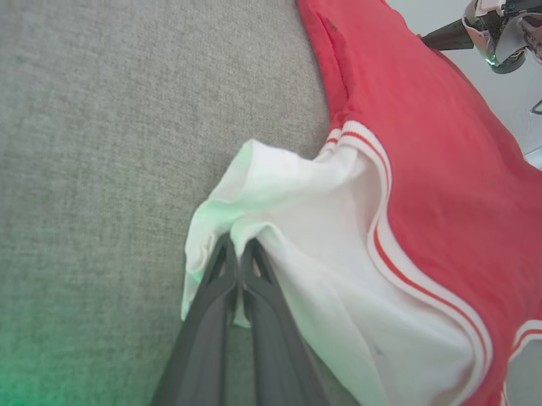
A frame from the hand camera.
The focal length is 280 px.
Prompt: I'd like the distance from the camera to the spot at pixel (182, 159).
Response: Roughly 3.5 inches.

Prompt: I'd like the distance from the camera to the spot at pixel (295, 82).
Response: Roughly 5.1 inches.

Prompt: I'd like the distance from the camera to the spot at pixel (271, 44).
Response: Roughly 5.1 inches.

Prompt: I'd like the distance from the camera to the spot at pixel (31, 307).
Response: Roughly 2.4 inches.

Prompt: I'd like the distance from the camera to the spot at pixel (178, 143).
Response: Roughly 3.6 inches.

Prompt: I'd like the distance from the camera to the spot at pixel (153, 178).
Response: Roughly 3.3 inches.

